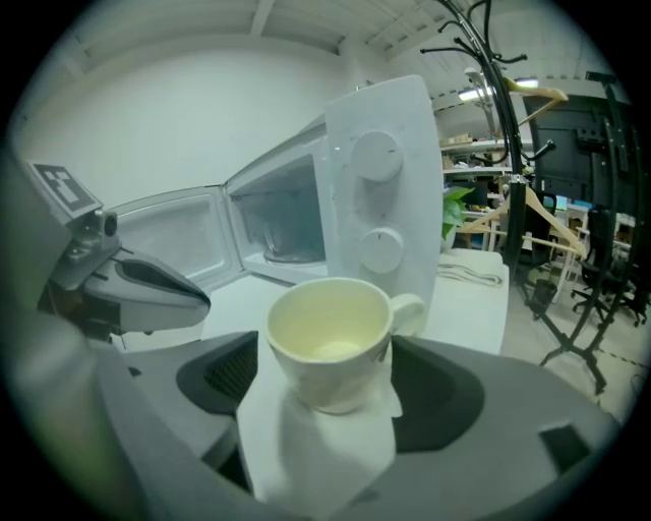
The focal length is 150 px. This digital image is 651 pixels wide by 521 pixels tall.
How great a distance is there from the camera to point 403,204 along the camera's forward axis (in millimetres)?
111

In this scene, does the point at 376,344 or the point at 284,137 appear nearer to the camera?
the point at 376,344

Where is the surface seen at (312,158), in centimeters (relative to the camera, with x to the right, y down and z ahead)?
(-1.5, -13.0, 17.7)

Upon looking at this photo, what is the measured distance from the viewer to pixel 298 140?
17.8 cm

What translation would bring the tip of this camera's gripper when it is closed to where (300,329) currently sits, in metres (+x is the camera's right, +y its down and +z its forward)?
(-0.014, 0.010, 0.024)

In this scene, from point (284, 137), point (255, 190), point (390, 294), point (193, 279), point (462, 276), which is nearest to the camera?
point (390, 294)

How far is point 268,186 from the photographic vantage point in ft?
1.18

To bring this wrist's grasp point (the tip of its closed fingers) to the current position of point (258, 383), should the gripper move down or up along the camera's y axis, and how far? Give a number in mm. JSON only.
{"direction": "down", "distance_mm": 76}

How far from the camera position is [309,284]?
134 millimetres

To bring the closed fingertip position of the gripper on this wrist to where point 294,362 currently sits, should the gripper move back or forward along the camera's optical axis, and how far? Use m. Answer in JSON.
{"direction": "back", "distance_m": 0.039}

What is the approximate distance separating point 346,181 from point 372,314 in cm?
12.0

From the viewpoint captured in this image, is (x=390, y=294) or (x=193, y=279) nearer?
(x=390, y=294)

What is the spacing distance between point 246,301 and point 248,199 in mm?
275

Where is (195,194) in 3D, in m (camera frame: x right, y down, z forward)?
(-0.296, -0.148, 0.277)

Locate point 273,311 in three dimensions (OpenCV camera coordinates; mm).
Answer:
(-37, 38, 106)

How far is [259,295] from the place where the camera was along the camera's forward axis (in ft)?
0.97

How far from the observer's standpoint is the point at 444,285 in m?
0.24

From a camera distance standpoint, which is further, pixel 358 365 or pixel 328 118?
pixel 328 118

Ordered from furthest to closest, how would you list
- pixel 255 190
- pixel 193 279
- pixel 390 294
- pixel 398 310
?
pixel 255 190, pixel 193 279, pixel 390 294, pixel 398 310

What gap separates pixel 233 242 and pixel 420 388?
1.435 ft

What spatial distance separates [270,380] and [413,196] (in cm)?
21.6

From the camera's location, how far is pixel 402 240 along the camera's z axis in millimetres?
118

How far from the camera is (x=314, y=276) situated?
24.9 centimetres

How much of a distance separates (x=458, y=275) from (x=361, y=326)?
0.27 meters

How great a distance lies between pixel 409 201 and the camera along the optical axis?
108 mm

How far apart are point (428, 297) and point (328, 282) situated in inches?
3.70

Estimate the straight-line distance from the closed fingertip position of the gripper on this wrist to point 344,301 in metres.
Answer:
0.04
